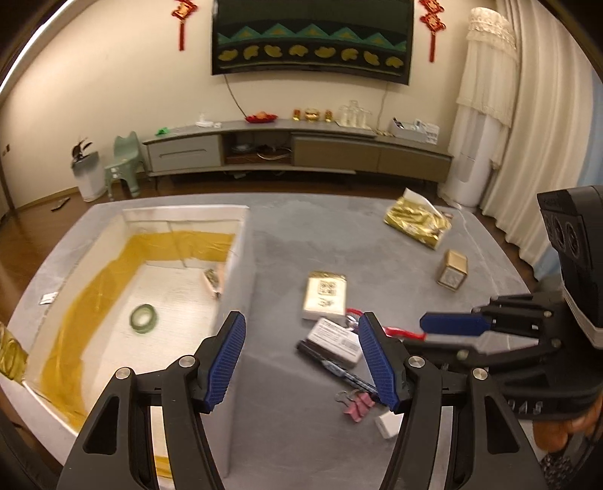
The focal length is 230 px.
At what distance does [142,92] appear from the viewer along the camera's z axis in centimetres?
122.6

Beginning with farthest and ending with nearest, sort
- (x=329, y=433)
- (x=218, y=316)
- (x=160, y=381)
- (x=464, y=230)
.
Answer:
(x=464, y=230) → (x=329, y=433) → (x=218, y=316) → (x=160, y=381)

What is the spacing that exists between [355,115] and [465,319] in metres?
1.63

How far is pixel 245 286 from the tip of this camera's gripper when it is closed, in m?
0.16

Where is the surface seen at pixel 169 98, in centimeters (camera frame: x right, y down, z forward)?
(-105.6, -125.9, 132.0)

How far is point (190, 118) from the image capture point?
1.47 m

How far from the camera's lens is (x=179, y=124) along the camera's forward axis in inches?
58.52

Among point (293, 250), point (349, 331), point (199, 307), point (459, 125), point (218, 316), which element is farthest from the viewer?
point (459, 125)

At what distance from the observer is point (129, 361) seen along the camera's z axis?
228 mm

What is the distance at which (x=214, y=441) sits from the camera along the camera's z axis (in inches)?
5.32

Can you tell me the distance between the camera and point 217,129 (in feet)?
4.28

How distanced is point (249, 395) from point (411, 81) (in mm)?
2037

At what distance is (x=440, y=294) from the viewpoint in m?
0.34

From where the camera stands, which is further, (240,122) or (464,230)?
(240,122)

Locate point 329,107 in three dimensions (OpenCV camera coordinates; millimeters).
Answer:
(211, -1109, 1469)

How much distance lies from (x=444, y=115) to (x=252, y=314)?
2.08 meters

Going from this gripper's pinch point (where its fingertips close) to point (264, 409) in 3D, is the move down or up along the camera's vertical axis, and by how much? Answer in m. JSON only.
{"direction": "down", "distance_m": 0.135}

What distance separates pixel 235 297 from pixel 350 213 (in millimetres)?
370

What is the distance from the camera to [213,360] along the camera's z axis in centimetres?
7.8

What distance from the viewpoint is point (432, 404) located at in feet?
0.17

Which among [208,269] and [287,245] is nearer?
[208,269]

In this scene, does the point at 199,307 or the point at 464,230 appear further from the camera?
the point at 464,230

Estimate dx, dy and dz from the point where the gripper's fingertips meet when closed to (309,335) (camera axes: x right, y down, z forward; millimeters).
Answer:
(10, 63, 143)

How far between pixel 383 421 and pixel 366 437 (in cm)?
2.9

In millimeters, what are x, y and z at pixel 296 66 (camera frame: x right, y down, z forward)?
(-33, -1282, 1182)

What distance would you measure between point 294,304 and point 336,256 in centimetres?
12.7

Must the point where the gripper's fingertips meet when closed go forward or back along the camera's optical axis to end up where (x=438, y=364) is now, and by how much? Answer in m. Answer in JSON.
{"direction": "back", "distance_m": 0.025}
